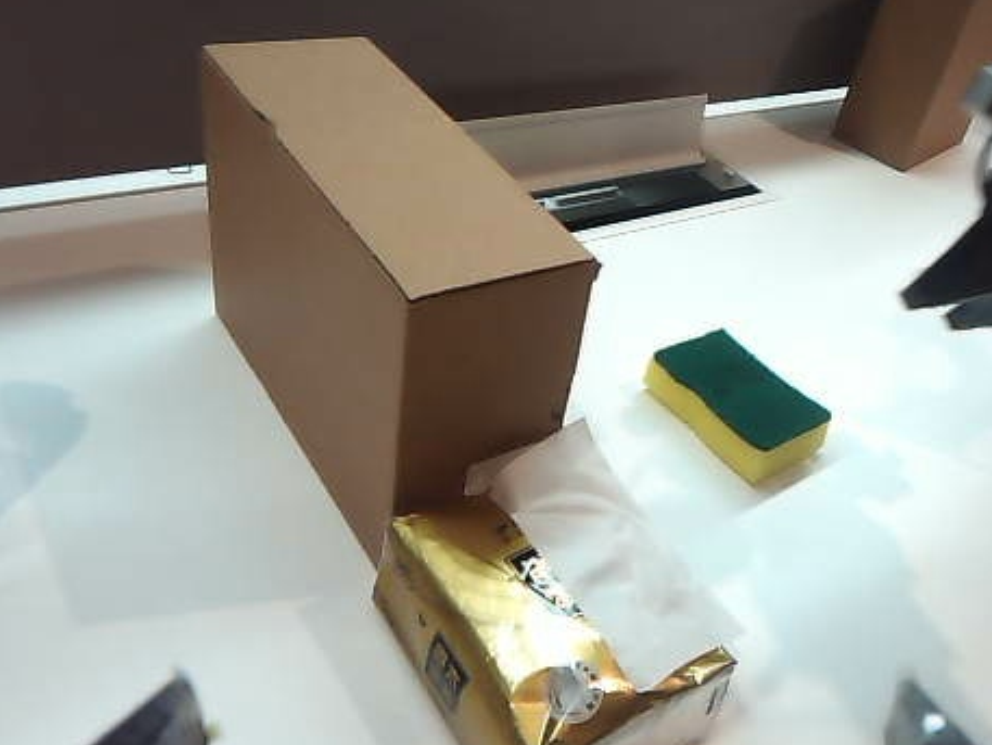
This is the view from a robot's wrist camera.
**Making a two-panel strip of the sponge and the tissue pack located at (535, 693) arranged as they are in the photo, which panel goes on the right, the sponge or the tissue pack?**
the sponge

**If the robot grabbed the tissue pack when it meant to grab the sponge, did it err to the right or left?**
left

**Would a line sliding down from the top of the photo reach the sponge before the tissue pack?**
yes

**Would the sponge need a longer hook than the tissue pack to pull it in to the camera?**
yes

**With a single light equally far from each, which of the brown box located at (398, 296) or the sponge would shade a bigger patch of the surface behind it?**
the brown box

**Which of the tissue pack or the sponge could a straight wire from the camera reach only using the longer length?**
the sponge

